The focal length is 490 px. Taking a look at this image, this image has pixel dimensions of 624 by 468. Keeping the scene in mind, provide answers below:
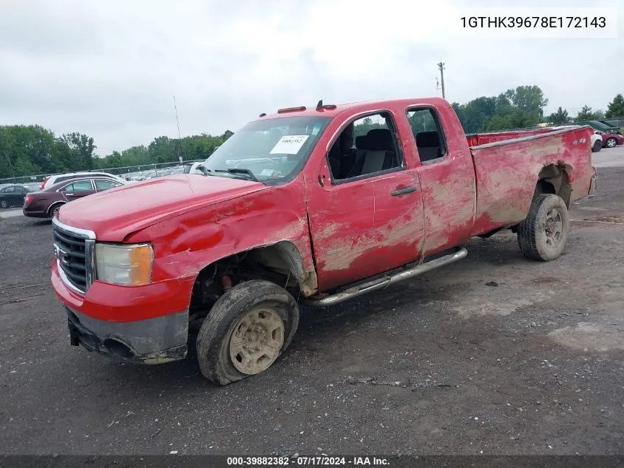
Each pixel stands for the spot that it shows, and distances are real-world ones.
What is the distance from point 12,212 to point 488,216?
71.0 ft

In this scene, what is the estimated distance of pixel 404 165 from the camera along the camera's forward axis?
14.8 ft

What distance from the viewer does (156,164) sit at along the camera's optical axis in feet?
89.0

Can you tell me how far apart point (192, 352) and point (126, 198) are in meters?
1.52

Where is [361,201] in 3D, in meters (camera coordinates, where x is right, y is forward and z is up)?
(0.42, 4.12, 0.27)

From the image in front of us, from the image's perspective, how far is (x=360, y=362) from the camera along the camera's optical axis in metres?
3.90

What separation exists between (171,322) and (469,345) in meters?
2.39

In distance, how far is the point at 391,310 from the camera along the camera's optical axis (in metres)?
4.99

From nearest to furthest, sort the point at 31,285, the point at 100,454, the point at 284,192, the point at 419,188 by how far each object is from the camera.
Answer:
the point at 100,454, the point at 284,192, the point at 419,188, the point at 31,285

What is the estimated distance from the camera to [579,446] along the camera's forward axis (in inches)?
107

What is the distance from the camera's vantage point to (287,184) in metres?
3.75

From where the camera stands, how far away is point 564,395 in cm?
321

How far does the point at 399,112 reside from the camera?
463 centimetres

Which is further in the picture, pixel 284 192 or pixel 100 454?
pixel 284 192

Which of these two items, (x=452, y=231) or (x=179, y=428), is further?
(x=452, y=231)

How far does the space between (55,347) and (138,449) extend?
218 centimetres

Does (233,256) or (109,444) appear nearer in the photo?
(109,444)

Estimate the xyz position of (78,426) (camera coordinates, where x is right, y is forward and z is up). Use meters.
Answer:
(-1.60, 3.34, -1.31)

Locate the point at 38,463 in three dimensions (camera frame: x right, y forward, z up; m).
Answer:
(-1.65, 2.95, -1.39)

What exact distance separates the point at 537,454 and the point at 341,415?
3.80 ft

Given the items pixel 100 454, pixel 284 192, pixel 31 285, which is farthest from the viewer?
pixel 31 285

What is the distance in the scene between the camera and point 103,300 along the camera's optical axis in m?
3.18

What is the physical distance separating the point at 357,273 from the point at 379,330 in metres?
0.63
